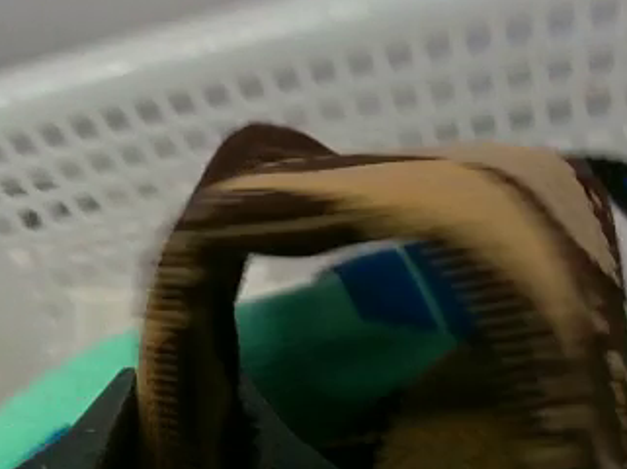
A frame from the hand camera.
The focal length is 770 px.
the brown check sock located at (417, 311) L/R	Right.
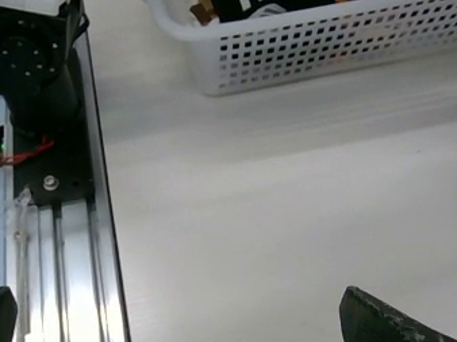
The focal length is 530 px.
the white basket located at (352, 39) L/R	Right.
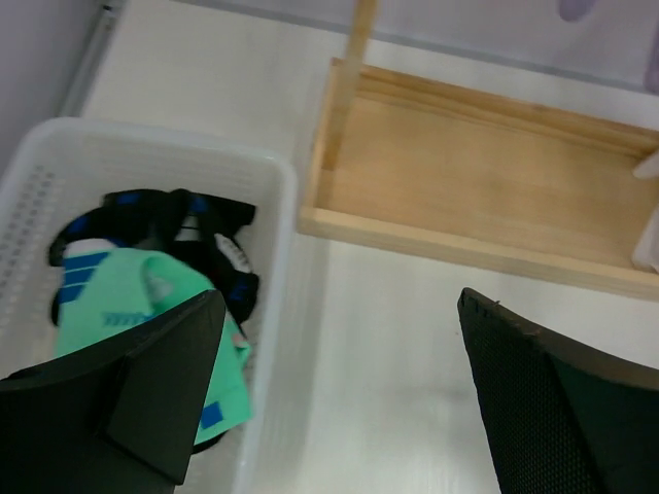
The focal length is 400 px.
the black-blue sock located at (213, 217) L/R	Left.
